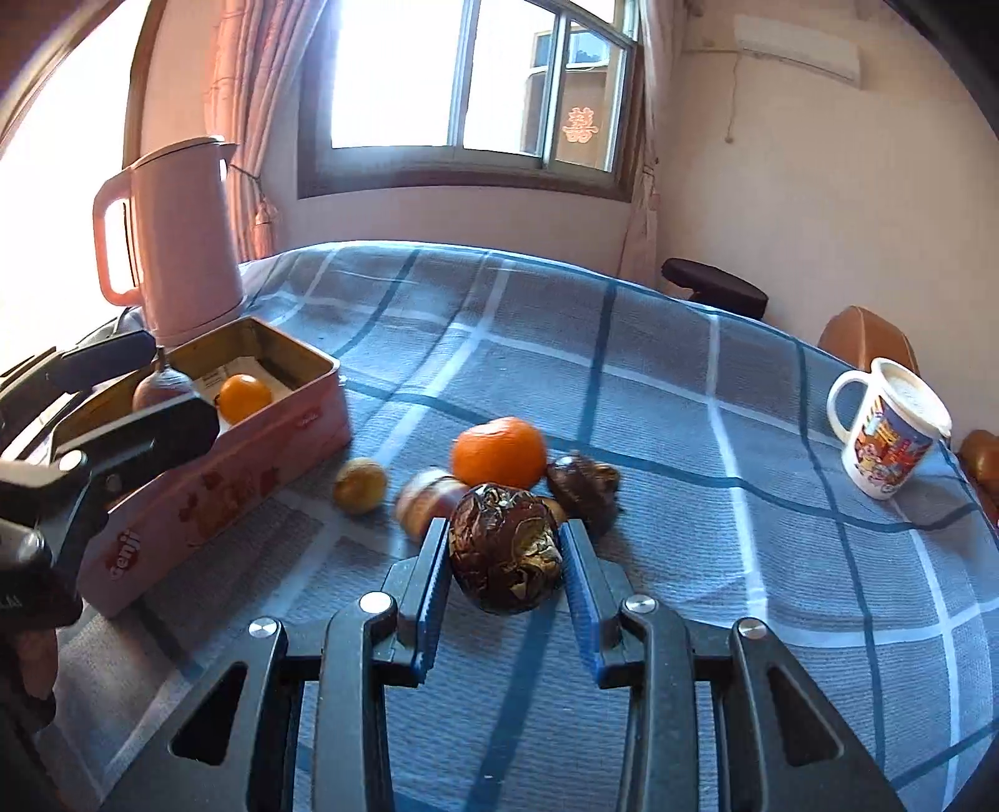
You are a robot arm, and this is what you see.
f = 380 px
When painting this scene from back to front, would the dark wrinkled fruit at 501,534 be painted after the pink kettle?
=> Yes.
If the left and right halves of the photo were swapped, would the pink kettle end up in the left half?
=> No.
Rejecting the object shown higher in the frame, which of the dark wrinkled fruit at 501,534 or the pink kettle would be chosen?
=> The dark wrinkled fruit.
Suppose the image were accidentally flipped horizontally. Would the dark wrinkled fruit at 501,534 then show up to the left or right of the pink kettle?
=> Left.
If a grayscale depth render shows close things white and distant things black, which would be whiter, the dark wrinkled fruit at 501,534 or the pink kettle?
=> The dark wrinkled fruit.
